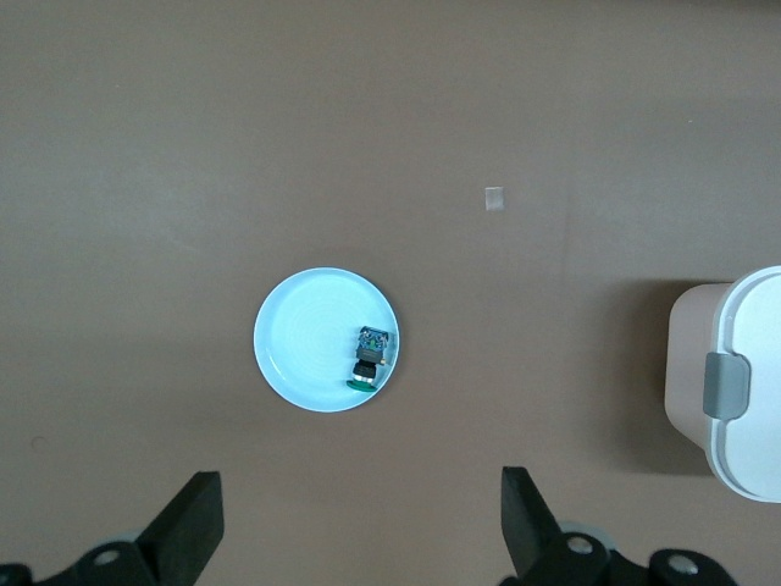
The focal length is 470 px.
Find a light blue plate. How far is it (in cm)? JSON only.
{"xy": [294, 353], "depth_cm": 61.3}
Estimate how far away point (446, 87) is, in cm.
59.2
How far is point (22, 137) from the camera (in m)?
0.603
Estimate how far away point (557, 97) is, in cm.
59.1
